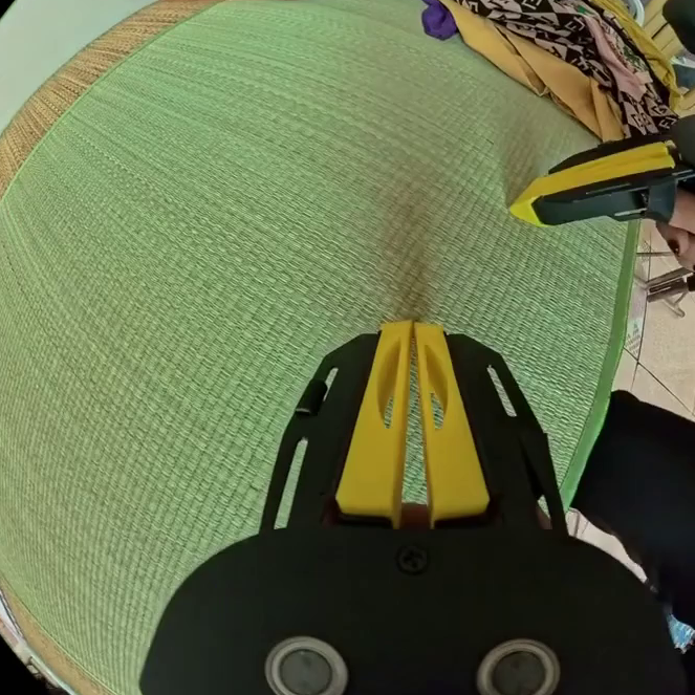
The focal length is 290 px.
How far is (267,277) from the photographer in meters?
0.168

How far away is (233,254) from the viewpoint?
171 millimetres

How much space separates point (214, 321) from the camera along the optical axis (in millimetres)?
166

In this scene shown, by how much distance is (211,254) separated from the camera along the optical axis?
17.2 centimetres

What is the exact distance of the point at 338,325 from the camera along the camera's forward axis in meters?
0.163

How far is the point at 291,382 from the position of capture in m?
0.162

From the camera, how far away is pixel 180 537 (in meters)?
0.151

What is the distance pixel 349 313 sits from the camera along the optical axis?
0.162 meters

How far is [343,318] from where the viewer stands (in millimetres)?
162
